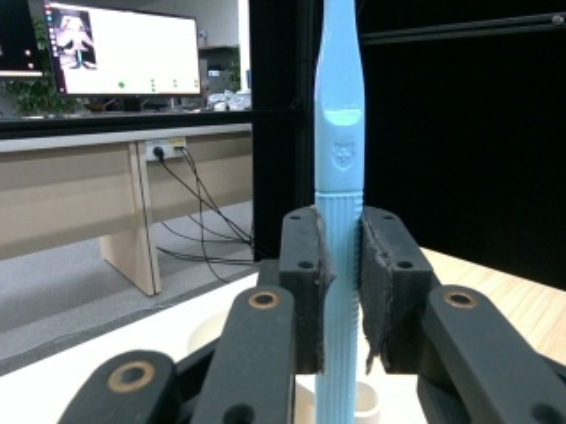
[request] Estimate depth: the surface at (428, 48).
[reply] 106.4 centimetres
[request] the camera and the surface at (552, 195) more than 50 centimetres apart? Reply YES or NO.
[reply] YES
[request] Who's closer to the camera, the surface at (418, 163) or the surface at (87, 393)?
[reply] The surface at (87, 393)
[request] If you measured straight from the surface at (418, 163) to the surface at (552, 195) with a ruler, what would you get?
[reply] 37.5 centimetres
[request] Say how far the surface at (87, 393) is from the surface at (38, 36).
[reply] 202.6 centimetres
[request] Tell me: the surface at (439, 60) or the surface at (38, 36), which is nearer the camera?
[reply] The surface at (439, 60)
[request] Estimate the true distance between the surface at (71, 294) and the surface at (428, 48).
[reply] 176.1 centimetres
